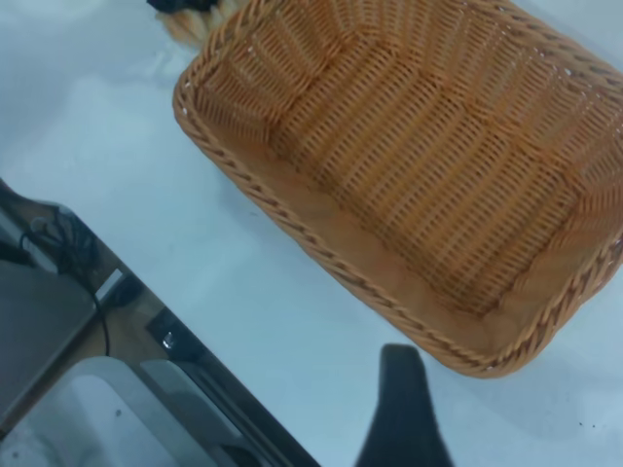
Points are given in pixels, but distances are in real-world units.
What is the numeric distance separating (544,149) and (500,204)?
0.049 m

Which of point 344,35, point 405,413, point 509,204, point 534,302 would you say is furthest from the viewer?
point 344,35

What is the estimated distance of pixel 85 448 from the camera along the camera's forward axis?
2.518ft

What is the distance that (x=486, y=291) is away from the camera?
41.6 centimetres

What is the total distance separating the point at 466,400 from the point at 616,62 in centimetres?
27.0

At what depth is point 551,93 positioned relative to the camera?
0.393 metres

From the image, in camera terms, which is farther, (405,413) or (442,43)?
(442,43)

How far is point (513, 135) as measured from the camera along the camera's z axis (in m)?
0.434

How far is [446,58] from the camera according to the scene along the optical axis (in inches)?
17.21

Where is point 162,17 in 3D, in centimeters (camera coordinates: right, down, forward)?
(-12.2, -18.7, 50.4)

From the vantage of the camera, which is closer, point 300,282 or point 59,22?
point 300,282

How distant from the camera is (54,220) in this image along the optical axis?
1.415m

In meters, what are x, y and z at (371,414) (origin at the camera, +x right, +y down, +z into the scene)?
(0.047, 0.128, 0.428)

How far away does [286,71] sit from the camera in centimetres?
45.4

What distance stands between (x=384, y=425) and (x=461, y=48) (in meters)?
0.379

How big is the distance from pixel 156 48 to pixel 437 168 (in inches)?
10.49

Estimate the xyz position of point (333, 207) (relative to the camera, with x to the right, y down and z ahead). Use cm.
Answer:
(2.0, -2.3, 44.2)

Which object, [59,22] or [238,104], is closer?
[238,104]

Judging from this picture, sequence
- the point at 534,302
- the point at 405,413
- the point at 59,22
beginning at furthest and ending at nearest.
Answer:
the point at 59,22 → the point at 534,302 → the point at 405,413

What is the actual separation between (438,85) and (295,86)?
4.34 inches

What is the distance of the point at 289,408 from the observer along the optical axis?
0.439 m

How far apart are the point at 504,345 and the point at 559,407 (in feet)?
0.357

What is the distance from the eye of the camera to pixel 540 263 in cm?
40.9
